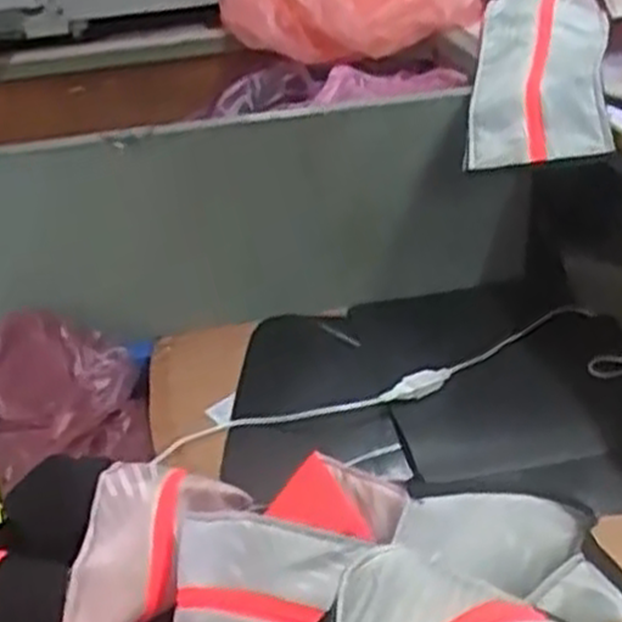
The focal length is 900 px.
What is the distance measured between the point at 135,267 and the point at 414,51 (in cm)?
49.2

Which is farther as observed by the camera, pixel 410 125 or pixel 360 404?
pixel 410 125

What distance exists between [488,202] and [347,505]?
46.2 cm

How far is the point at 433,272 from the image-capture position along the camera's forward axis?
105.7cm

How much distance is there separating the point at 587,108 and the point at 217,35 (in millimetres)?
624

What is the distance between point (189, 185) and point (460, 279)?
333 millimetres

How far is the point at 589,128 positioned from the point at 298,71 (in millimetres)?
469

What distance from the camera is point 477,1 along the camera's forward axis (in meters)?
1.227

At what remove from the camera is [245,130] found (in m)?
0.951

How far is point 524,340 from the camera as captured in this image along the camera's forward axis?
37.47 inches

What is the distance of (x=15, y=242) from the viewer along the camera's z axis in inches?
41.22

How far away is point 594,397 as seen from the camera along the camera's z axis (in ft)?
2.992

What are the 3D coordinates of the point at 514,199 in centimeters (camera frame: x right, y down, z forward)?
(22.6, -12.5, 101.4)

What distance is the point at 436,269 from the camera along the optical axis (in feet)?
3.464

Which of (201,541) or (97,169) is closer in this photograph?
(201,541)

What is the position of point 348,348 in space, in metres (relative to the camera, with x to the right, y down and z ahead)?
(0.042, 0.042, 1.009)

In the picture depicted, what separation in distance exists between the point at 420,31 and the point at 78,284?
573 millimetres

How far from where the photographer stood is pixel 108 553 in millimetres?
661

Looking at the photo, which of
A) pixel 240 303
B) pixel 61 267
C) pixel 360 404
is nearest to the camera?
pixel 360 404

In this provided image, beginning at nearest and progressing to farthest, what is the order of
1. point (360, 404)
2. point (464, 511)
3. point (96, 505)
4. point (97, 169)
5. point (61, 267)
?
point (464, 511)
point (96, 505)
point (360, 404)
point (97, 169)
point (61, 267)

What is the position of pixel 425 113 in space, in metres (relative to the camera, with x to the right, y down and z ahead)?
(0.123, -0.213, 0.978)

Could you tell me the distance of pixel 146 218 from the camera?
107.9 cm

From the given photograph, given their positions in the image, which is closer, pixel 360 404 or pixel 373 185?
pixel 360 404
